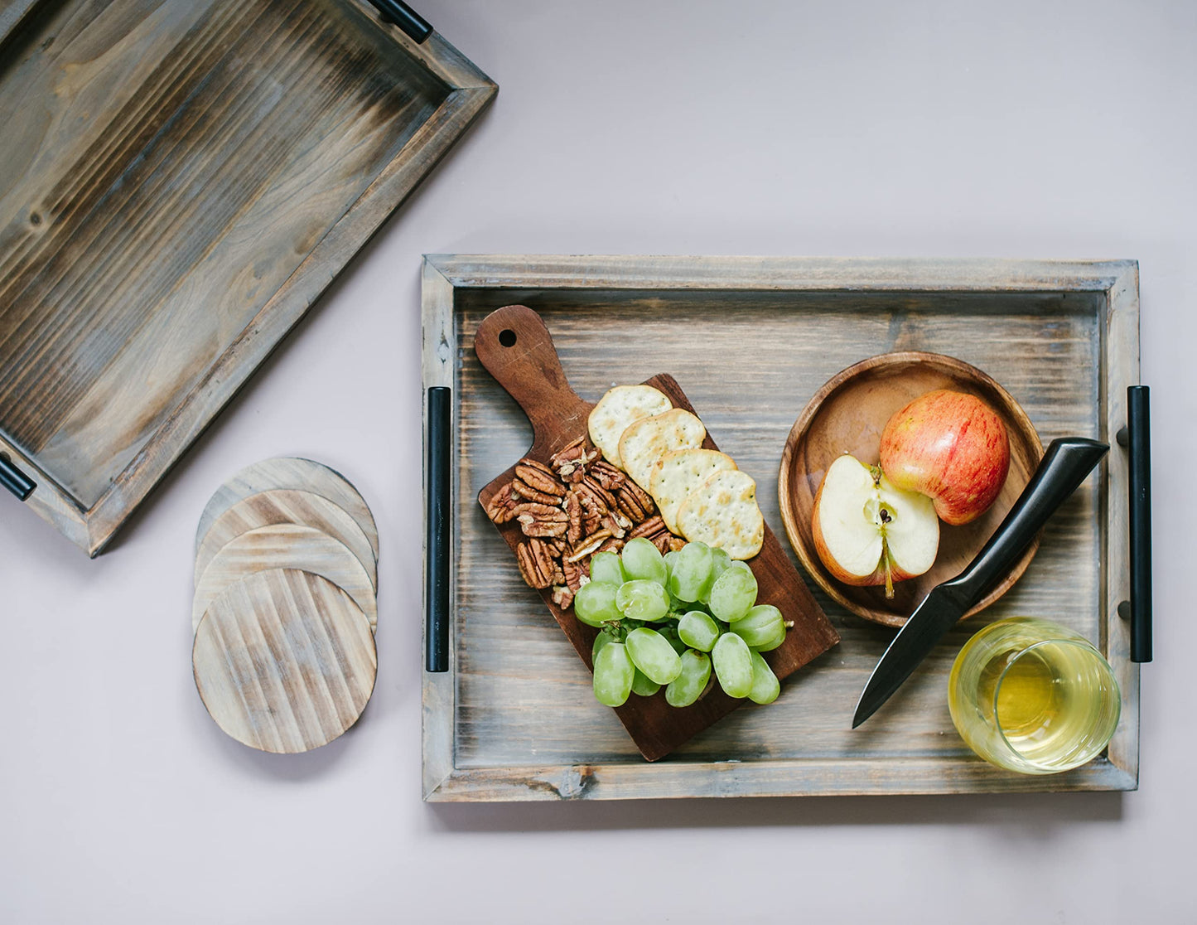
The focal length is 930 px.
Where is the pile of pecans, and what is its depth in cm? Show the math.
Pixel: (575, 516)
Opposite edges: (491, 519), (654, 510)
Size in pixels = sqrt((654 - 491)^2 + (519 - 510)^2) = 163 px
Actual size: about 9.1 cm
Distance = focal length * actual size / size in pixels = 930 * 9.1 / 163 = 51.9 cm
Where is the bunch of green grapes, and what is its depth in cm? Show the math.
Pixel: (679, 624)
Opposite edges: (573, 600), (777, 646)
Size in pixels = sqrt((777 - 573)^2 + (646 - 600)^2) = 209 px
Actual size: about 10.9 cm
Distance = focal length * actual size / size in pixels = 930 * 10.9 / 209 = 48.5 cm
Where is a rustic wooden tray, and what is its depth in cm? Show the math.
Pixel: (755, 410)
Opposite edges: (452, 611), (1137, 381)
Size in pixels = sqrt((1137 - 452)^2 + (611 - 381)^2) = 723 px
Actual size: about 41.9 cm
Distance = focal length * actual size / size in pixels = 930 * 41.9 / 723 = 53.9 cm
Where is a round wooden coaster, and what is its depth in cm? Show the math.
Pixel: (285, 661)
Opposite edges: (215, 598), (352, 723)
Size in pixels = sqrt((352 - 215)^2 + (723 - 598)^2) = 185 px
Actual size: about 10.7 cm
Distance = focal length * actual size / size in pixels = 930 * 10.7 / 185 = 53.8 cm
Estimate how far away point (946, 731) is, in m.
0.540
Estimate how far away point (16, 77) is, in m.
0.530
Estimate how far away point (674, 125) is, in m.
0.556
